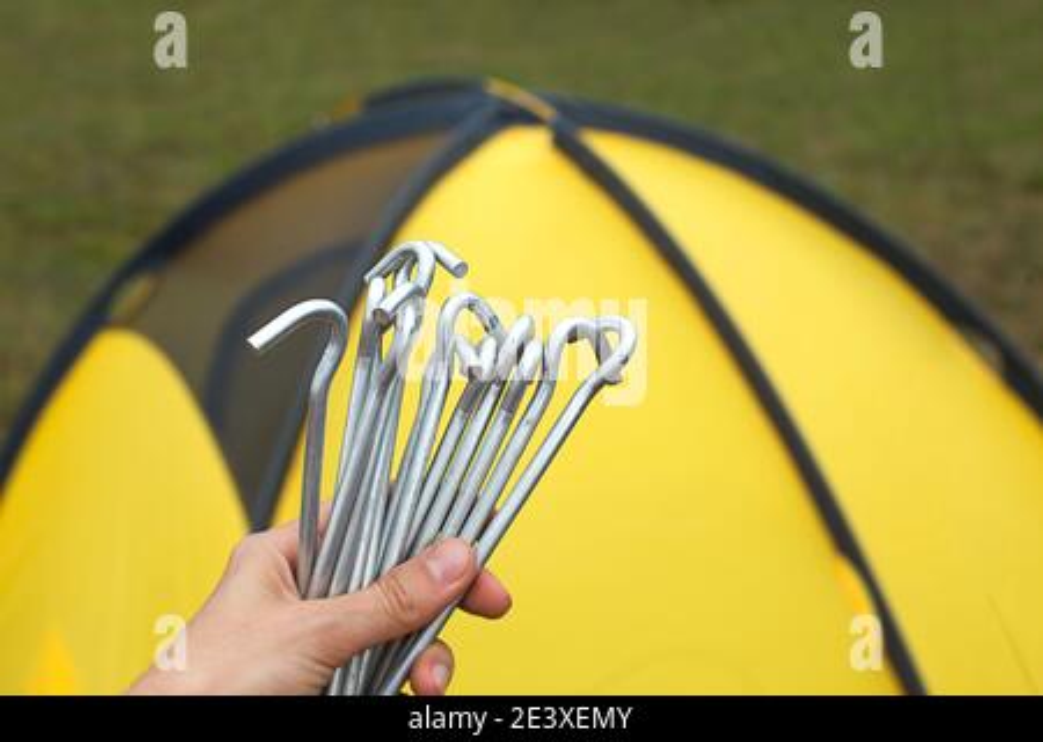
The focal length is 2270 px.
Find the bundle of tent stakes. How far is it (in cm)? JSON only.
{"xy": [429, 460], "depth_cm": 89.0}
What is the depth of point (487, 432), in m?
0.868
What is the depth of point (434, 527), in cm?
88.6
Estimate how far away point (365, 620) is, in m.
0.897
